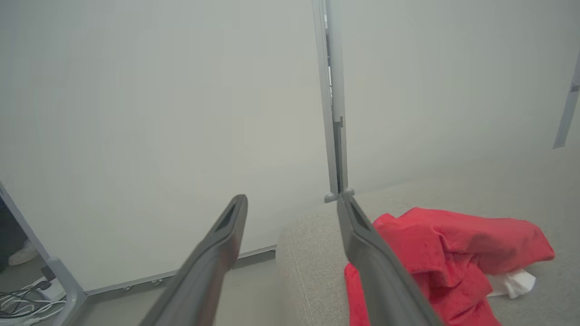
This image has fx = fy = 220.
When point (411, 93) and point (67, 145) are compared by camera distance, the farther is point (411, 93).
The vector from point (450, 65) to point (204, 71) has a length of 30.4 in.
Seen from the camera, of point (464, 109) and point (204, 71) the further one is point (464, 109).
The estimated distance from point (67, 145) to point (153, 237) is 14.0 in.
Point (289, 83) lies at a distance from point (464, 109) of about 25.1 in.
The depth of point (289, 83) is 25.9 in.
